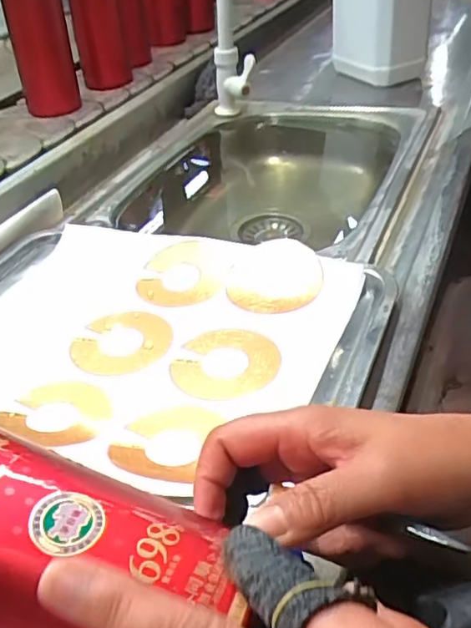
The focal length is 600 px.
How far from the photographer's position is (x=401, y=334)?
0.46m

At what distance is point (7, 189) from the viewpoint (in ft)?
2.23

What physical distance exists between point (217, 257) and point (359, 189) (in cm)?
33.4

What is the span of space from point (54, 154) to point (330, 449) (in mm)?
629

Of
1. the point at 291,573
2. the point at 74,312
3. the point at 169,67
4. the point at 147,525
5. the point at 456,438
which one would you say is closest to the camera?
the point at 291,573

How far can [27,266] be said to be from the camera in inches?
23.46

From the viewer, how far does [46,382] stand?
0.46 metres

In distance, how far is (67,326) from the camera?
0.51 metres

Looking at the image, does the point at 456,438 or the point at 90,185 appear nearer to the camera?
the point at 456,438

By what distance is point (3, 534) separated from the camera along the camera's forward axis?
0.20m

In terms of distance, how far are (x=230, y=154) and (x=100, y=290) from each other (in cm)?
47.3

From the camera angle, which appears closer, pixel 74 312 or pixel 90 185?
pixel 74 312

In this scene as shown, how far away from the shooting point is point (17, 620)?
20.3 cm

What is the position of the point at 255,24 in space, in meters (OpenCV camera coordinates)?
(0.042, -0.607, 1.329)

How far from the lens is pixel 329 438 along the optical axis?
252mm

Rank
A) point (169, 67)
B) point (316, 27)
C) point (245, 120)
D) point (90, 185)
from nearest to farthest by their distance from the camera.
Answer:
point (90, 185) → point (245, 120) → point (169, 67) → point (316, 27)

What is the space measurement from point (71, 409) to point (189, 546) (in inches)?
9.43

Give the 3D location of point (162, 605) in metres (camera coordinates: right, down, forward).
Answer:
(-0.020, 0.079, 0.155)

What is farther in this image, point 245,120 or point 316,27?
point 316,27

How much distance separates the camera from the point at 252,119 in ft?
3.11

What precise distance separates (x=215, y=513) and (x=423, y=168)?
0.58 metres

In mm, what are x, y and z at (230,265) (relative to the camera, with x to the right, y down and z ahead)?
(-4, -43, 550)

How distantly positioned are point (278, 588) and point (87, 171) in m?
0.74
